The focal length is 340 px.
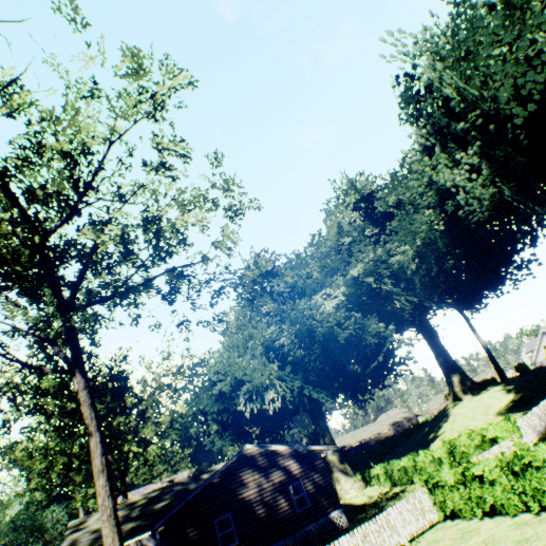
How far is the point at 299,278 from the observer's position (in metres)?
34.6

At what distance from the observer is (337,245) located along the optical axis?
33.5 meters

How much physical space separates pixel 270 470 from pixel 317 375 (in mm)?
11147

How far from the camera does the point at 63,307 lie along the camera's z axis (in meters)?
13.7

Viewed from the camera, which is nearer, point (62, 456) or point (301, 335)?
point (301, 335)

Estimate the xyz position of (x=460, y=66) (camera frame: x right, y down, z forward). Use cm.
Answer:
(727, -795, 1323)

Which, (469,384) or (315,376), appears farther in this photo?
(469,384)

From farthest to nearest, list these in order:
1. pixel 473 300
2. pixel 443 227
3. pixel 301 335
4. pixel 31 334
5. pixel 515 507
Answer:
pixel 473 300
pixel 443 227
pixel 301 335
pixel 31 334
pixel 515 507

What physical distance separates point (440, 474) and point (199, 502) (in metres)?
13.8

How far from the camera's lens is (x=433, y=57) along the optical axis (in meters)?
12.6

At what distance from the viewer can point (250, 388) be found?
28.6 metres

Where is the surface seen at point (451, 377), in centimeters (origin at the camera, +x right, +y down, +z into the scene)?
(2055, 1202, 3756)

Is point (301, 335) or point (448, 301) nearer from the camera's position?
point (301, 335)

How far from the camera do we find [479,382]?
1505 inches

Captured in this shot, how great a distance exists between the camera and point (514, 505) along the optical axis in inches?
444

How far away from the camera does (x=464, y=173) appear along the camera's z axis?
18174mm

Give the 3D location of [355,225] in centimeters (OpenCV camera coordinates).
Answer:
(865, -489, 3521)

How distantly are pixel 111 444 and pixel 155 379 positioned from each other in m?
8.35

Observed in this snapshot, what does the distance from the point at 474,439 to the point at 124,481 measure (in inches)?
1345

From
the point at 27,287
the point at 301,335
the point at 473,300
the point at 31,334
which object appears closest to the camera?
the point at 27,287

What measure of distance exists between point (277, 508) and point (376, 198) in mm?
34028

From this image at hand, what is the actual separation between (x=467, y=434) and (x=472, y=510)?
730 cm

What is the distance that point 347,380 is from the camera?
97.1ft
